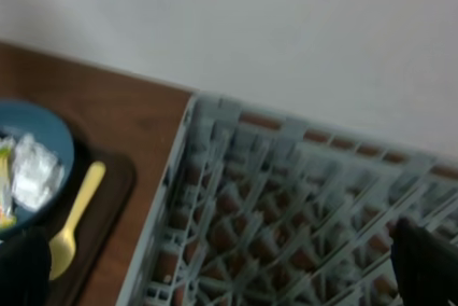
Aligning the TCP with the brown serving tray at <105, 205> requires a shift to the left.
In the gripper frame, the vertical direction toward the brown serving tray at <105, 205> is down.
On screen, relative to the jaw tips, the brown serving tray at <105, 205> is higher.
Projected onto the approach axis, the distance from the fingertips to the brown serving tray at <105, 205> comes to 292 mm.
